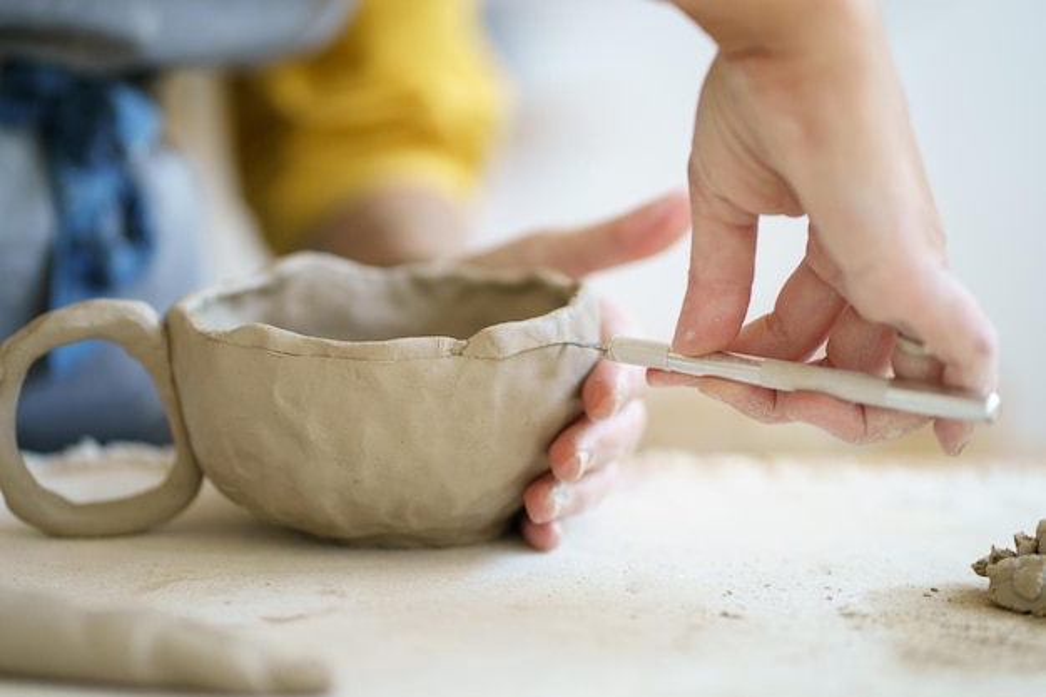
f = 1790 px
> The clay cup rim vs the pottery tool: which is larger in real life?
clay cup rim
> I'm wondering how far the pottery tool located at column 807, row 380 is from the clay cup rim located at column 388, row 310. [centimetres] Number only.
16.4
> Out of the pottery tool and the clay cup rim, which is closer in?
pottery tool
